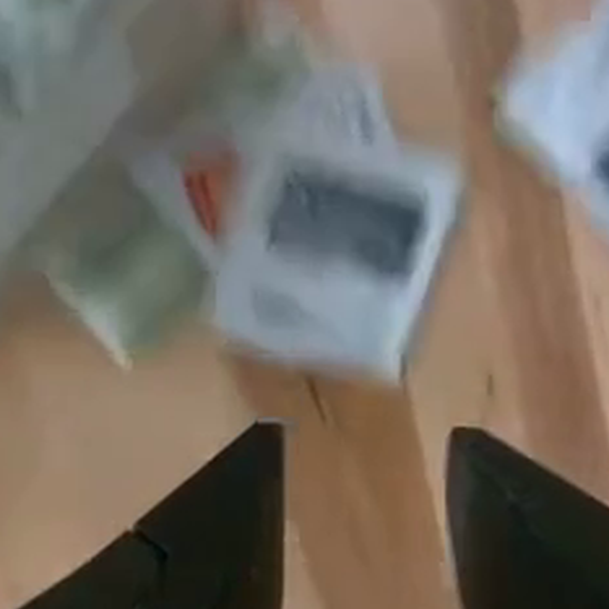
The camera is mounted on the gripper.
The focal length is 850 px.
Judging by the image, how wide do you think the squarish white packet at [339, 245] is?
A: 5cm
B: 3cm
A: 5cm

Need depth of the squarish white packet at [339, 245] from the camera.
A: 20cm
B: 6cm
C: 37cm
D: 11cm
A: 20cm

